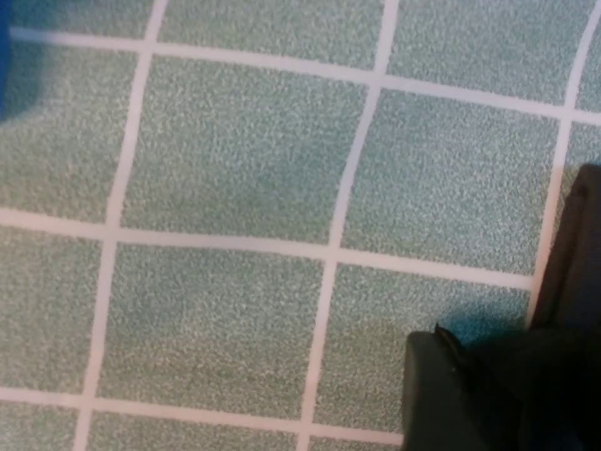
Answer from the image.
1. What distance separates the point at (x=556, y=324) from the point at (x=387, y=187) (cm)? No need to be exact.
5 centimeters
2. If I'm looking through this camera, how far away is the point at (x=387, y=187) (cm)? No need to be exact.
12 centimeters
3. does the camera sit more than 20 centimeters from the point at (x=268, y=155)
Return a boolean.
False
4. depth from camera for the point at (x=556, y=324)
(in cm) No need to be exact.
12 centimeters
5. Roughly how far is the point at (x=235, y=338) from the point at (x=578, y=295) in the actual scene (cm)? No need to be exact.
7 centimeters
6. From the point at (x=117, y=327), how far is the point at (x=268, y=155) (cm)? No need to be exact.
5 centimeters
7. What's the depth to the point at (x=136, y=146) (cm)? No need to be exact.
12 centimeters
